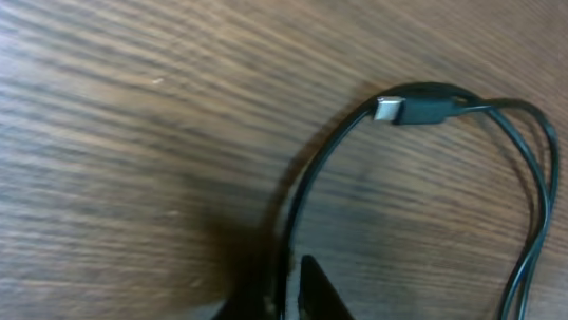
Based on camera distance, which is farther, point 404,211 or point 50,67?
point 404,211

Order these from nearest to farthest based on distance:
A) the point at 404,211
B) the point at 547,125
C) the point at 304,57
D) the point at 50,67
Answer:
the point at 50,67, the point at 304,57, the point at 404,211, the point at 547,125

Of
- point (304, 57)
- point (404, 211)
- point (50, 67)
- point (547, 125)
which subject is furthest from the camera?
point (547, 125)

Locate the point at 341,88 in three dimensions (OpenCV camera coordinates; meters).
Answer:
(0.017, -0.021, 0.100)

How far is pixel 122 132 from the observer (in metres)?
0.078

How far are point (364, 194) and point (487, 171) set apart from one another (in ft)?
0.197

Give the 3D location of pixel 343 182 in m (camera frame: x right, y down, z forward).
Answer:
(0.018, 0.007, 0.106)

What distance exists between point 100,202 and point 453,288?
0.434ft

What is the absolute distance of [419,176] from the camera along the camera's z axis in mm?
119

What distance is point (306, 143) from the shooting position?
0.323 feet

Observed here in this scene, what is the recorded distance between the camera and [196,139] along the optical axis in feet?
0.280

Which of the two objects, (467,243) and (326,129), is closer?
(326,129)

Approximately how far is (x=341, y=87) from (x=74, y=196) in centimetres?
7.4

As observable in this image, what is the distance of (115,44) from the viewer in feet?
0.244

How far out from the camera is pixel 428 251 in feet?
0.419

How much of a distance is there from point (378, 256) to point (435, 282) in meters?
0.034

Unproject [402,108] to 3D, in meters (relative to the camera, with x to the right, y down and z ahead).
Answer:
(0.037, -0.016, 0.105)

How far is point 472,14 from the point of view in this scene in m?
0.117

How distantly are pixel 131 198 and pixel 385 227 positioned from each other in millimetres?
80

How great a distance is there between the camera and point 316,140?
0.100m

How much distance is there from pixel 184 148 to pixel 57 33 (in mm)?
35

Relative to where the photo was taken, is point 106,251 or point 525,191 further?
point 525,191

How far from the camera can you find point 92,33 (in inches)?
2.84
